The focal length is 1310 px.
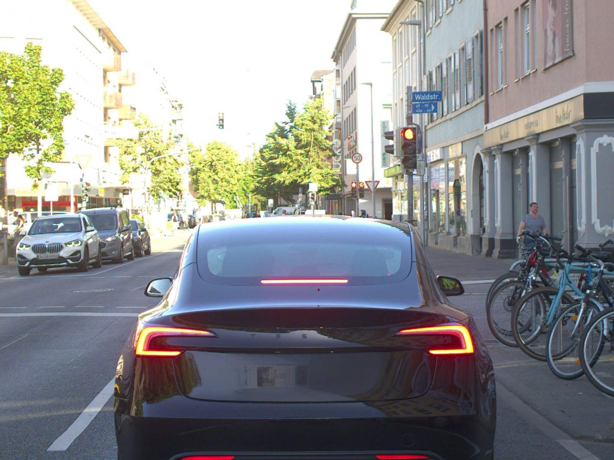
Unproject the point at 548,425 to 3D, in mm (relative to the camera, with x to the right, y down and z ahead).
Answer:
(1698, 1365, 9233)

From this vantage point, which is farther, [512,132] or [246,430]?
[512,132]

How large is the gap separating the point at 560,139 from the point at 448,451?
26.2 metres

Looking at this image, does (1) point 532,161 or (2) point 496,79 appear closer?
(1) point 532,161

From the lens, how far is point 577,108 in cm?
2849

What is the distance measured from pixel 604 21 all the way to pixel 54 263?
51.0 feet

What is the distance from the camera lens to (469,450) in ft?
18.9

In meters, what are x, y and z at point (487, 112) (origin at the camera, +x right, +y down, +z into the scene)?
(5.77, -3.72, 42.02)

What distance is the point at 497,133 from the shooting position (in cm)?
4014

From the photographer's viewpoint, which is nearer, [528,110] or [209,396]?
[209,396]

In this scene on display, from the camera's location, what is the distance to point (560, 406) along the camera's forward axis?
10016mm

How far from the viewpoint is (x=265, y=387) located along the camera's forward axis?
5756 mm

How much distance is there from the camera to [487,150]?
138ft

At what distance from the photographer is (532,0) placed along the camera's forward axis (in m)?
34.3

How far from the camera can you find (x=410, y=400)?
5.66 metres

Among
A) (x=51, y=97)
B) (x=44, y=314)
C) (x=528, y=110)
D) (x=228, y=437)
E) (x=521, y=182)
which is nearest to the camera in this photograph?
(x=228, y=437)

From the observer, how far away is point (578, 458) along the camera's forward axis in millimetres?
8021

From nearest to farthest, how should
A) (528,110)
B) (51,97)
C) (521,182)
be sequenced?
1. (528,110)
2. (521,182)
3. (51,97)

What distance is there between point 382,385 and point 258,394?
54cm

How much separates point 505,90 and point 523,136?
3.80 meters

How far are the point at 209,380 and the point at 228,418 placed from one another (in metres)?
0.18

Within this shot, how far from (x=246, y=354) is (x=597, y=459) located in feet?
10.0

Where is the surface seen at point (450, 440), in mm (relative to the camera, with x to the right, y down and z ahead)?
(624, 911, 5732)
